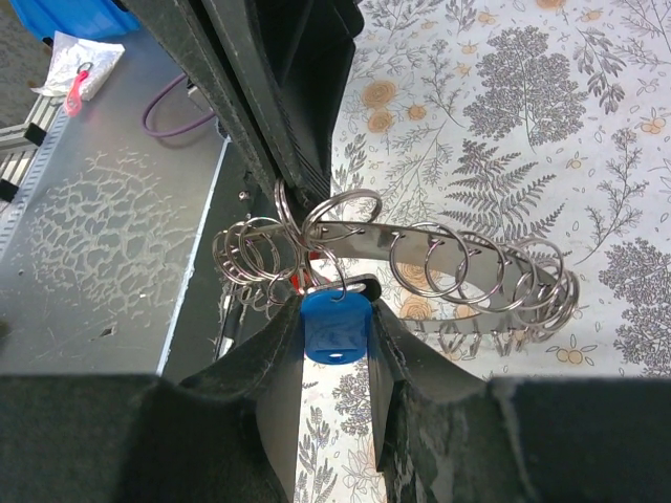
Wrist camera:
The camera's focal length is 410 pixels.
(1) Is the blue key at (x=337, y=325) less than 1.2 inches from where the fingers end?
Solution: Yes.
